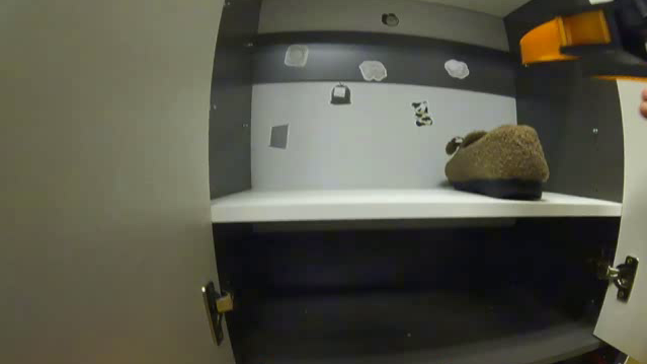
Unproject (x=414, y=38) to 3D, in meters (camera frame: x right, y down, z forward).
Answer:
(0.155, -0.307, 0.524)

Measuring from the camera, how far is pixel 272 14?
526 millimetres

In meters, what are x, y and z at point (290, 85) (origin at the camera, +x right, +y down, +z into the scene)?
(-0.059, -0.190, 0.537)

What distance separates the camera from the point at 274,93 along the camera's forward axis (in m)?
0.539

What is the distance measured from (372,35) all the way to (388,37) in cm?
2.9

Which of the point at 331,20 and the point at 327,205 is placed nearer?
the point at 327,205

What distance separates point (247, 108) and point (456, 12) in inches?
17.52

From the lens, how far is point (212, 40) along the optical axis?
9.77 inches

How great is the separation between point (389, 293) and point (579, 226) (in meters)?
0.319

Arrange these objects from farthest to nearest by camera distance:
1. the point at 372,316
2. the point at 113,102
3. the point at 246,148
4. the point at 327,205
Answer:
1. the point at 246,148
2. the point at 372,316
3. the point at 327,205
4. the point at 113,102

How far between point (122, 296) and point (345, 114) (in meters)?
0.477

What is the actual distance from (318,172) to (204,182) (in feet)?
1.047

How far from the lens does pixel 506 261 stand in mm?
519

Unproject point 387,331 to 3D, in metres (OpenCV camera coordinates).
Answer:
(0.077, 0.206, 0.353)

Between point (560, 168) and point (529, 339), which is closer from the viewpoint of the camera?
point (529, 339)

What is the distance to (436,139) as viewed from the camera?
1.773 feet

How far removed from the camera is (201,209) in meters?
0.239

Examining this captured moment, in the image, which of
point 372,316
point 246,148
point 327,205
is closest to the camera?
point 327,205

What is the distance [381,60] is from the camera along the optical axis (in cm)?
53.0

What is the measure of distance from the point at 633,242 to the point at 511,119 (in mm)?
360

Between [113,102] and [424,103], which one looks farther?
[424,103]

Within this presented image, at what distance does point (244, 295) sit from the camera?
0.402 m

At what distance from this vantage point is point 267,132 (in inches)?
21.50
